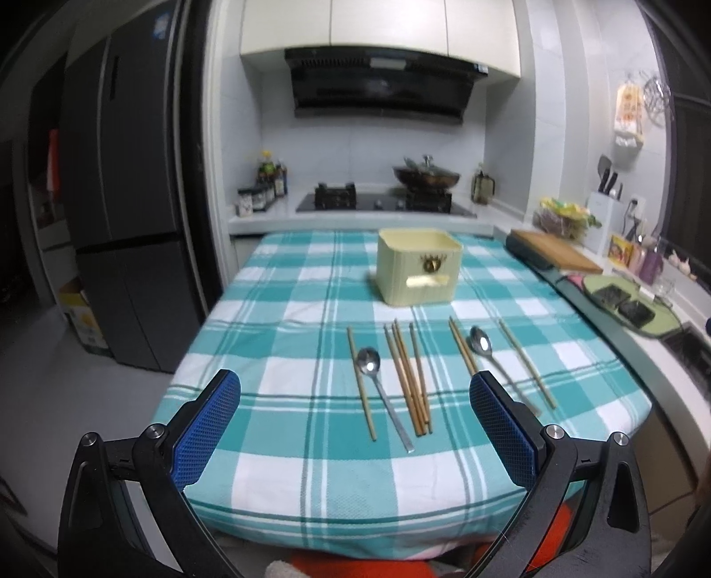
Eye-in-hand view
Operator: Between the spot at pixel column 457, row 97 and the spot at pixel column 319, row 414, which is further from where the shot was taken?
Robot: The spot at pixel column 457, row 97 is the more distant one.
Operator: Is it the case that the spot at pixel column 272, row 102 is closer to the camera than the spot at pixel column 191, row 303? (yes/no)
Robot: no
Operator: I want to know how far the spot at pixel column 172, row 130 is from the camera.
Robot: The depth is 26.8 in.
